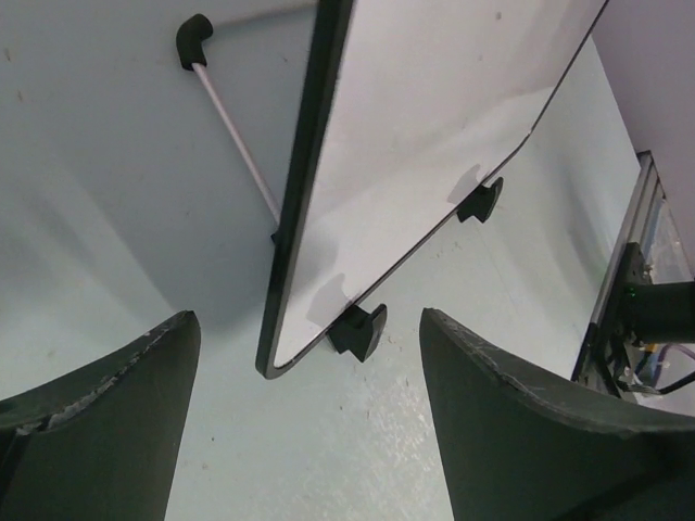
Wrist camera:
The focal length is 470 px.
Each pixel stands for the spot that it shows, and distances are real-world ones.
Euclidean pixel x=535, y=163–pixel x=165, y=341 - 41.6 cm
camera range to pixel x=8, y=197 - 14.8 cm
pixel x=535, y=163 depth from viewpoint - 44.7 cm
pixel x=161, y=56/pixel x=575, y=422 closer to camera - Pixel x=575, y=422
camera range to pixel x=20, y=58 - 15.6 cm
